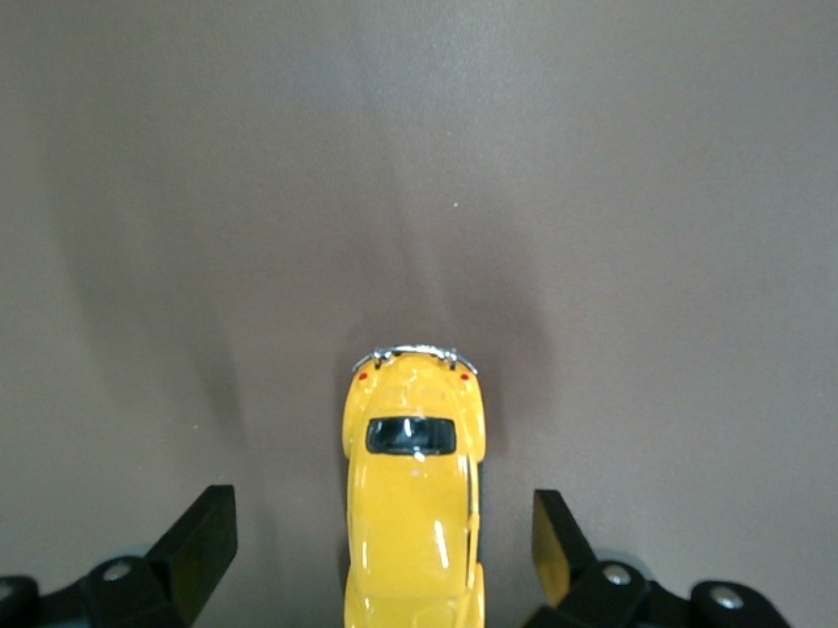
Input: What side-to-side motion aligns the claw with the car at (413, 505)?
Output: Right by 0.8 cm
